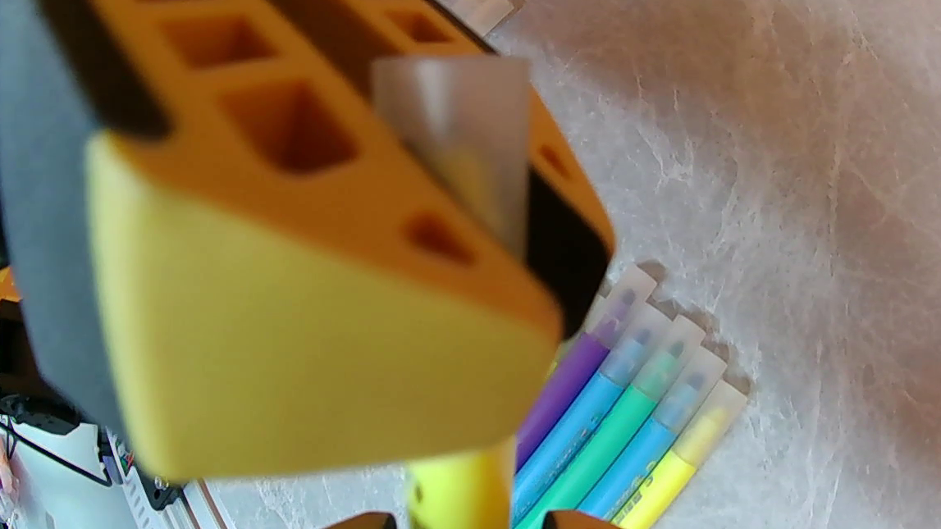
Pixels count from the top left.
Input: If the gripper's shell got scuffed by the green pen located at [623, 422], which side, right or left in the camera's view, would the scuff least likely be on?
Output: left
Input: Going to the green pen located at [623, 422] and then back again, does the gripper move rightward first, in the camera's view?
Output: yes
